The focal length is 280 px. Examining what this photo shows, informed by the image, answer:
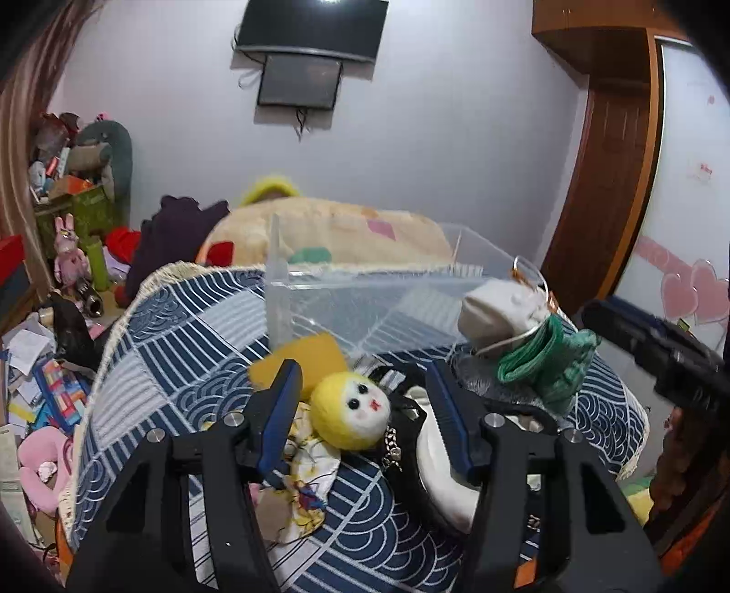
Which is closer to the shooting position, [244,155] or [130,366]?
[130,366]

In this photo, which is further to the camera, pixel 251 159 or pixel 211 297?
pixel 251 159

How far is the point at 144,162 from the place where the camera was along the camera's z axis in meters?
1.062

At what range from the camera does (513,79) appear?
49.35 inches

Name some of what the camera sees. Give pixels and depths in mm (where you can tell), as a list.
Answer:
- yellow-headed doll (351, 415): 137 mm
- clear plastic bin (365, 297)
- floral scrunchie (310, 475): 125 mm
- yellow sponge (300, 360)
- blue patterned cloth (173, 365): 185 mm
- wooden door (598, 182)

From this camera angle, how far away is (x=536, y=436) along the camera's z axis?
0.067 m

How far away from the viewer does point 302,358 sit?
177mm

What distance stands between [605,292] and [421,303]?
4.467 ft

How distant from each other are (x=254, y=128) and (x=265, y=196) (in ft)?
1.263

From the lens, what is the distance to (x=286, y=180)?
1.387 meters

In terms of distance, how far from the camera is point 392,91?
122.4 cm

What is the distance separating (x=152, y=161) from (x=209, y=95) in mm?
478

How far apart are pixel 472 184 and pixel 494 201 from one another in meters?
0.242

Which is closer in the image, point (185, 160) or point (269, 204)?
point (269, 204)

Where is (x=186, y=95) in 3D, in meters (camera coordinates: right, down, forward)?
(-0.930, -1.039, 0.953)

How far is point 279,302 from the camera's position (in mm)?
175

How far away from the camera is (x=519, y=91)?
1306mm

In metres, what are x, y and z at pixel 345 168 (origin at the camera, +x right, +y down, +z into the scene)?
(-0.109, -0.694, 1.429)
